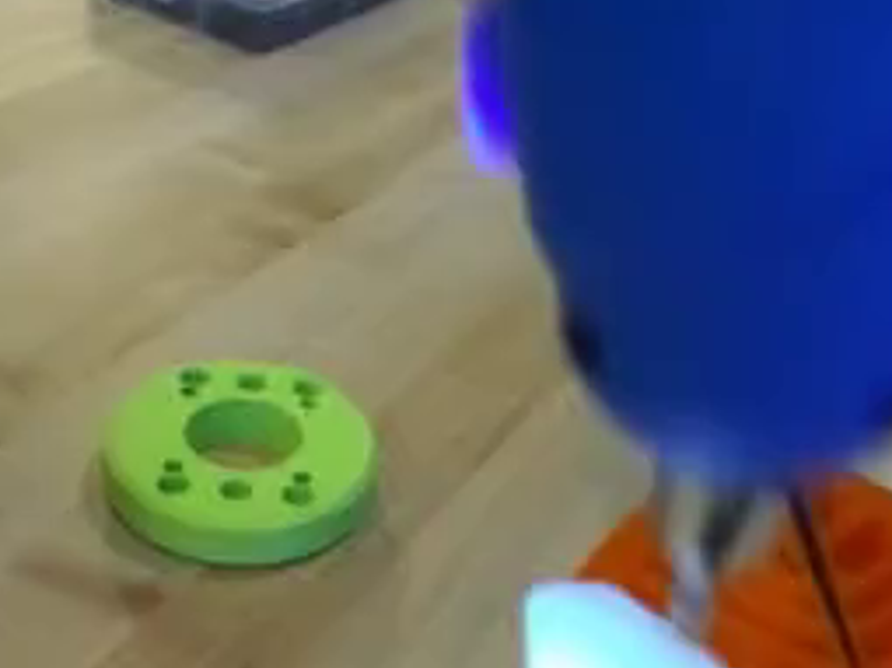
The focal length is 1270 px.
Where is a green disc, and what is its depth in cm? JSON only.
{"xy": [239, 442], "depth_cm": 43.1}
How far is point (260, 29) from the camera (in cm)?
71.0
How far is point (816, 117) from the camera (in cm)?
7.8
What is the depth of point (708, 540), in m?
0.135
